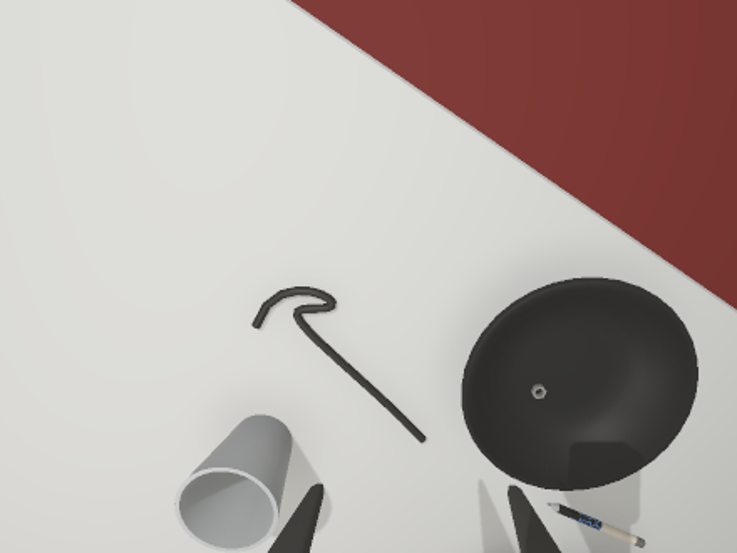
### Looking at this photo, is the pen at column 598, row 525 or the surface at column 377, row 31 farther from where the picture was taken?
the surface at column 377, row 31

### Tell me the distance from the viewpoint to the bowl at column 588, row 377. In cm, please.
37.7 centimetres

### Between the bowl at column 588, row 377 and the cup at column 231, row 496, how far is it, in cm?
28.4 centimetres

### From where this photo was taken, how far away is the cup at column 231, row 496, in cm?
38.5 centimetres

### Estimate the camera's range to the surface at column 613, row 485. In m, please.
0.402 metres

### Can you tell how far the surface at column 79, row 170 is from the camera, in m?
0.380 metres

